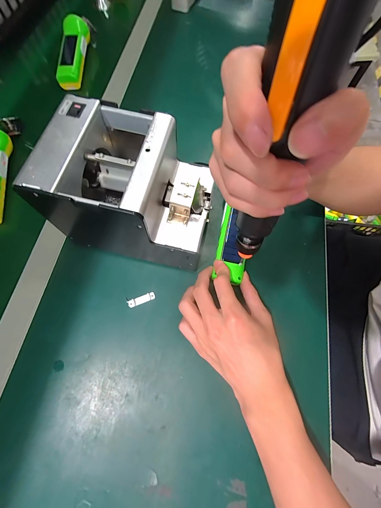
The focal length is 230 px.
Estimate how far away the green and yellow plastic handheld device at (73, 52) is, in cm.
47.7
